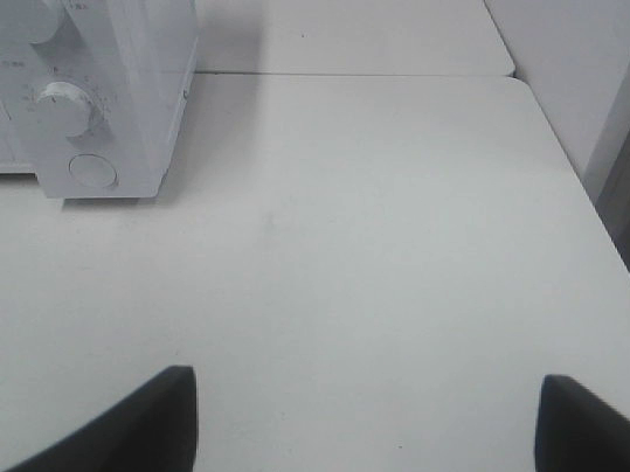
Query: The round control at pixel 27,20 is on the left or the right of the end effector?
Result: left
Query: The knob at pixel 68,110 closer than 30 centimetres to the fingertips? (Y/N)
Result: N
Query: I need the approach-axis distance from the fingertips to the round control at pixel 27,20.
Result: 0.309 metres
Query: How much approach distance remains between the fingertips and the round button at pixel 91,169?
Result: 0.379 metres
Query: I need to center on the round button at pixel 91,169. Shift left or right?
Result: left
